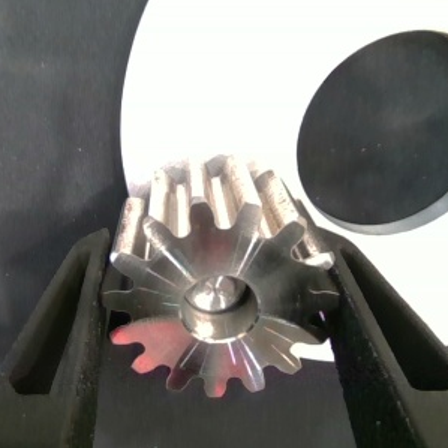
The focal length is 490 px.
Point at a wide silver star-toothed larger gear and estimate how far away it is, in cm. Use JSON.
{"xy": [221, 253], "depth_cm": 9.6}
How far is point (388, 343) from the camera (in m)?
0.092
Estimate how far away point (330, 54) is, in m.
0.110
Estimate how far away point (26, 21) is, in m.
0.113
